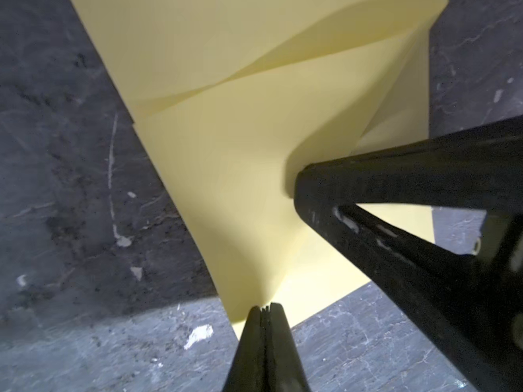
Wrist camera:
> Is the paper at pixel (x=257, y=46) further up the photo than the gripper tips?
Yes.
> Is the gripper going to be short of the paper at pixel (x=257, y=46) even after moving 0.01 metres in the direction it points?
Yes.
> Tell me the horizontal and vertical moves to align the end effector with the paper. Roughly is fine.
Left 0.00 metres, then up 0.08 metres.
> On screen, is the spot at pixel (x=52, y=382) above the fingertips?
No.
